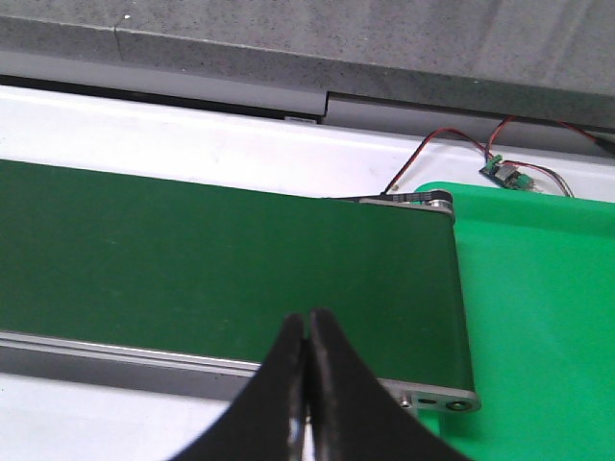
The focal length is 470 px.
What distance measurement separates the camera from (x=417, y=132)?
562mm

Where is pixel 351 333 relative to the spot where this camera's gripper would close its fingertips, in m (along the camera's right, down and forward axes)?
(0.028, 0.044, 0.197)

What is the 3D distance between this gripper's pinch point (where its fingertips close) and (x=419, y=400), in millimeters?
211

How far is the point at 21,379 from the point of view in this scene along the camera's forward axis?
344 millimetres

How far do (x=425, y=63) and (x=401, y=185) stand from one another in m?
0.13

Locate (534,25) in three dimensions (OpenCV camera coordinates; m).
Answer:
(0.274, -0.230, 0.567)

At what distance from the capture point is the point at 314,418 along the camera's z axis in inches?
3.65

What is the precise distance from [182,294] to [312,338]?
24.4 centimetres

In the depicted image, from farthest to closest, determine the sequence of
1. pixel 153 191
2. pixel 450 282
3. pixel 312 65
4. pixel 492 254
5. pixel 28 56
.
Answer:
pixel 28 56 > pixel 312 65 > pixel 492 254 > pixel 153 191 > pixel 450 282

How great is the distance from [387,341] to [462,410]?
62mm

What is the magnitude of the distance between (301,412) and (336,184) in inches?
17.10

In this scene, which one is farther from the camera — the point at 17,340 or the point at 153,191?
the point at 153,191

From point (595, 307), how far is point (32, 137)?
1.897ft

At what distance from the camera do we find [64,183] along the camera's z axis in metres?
0.38

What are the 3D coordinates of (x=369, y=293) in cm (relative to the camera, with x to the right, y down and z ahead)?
(4.6, 5.2, 33.5)

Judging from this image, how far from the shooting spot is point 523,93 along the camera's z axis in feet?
1.60

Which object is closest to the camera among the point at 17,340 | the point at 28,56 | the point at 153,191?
the point at 17,340

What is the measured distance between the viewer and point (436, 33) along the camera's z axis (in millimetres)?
536

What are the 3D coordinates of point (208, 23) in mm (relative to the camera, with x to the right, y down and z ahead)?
(-103, -210, 510)

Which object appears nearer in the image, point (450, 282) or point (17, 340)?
point (17, 340)

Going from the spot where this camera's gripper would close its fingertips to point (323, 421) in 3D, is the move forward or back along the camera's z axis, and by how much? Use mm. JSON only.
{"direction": "back", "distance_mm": 40}

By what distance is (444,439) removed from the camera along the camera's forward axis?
337mm

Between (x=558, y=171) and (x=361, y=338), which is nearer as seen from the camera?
(x=361, y=338)

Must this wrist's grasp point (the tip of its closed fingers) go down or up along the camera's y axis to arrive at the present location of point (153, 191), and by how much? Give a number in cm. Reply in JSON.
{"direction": "up", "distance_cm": 5.4}

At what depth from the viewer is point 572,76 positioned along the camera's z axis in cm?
49.7

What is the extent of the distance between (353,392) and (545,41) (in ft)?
1.91

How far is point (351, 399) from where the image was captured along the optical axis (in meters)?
0.07
